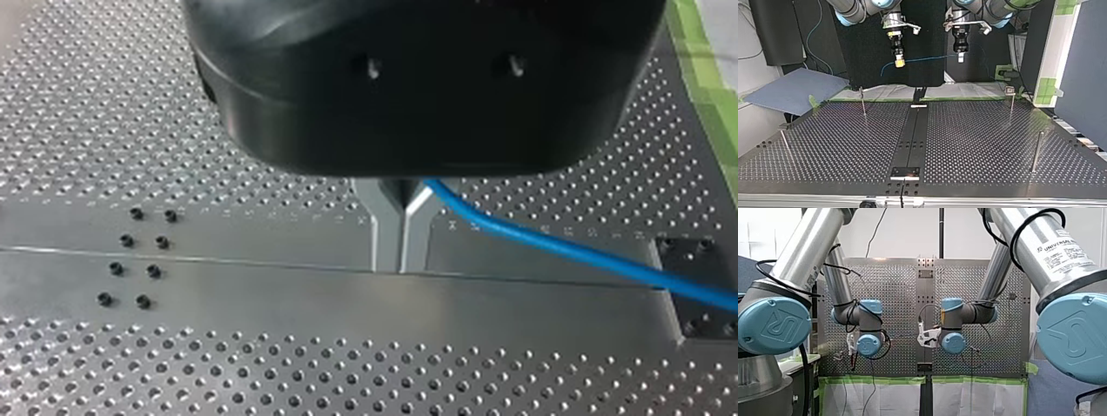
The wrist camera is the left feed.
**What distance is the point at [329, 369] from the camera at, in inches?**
approx. 18.9 in

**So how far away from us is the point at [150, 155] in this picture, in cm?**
approx. 62.4 cm

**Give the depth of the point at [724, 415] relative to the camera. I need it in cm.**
approx. 46.9 cm

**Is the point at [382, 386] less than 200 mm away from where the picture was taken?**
no

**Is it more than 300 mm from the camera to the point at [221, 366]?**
yes

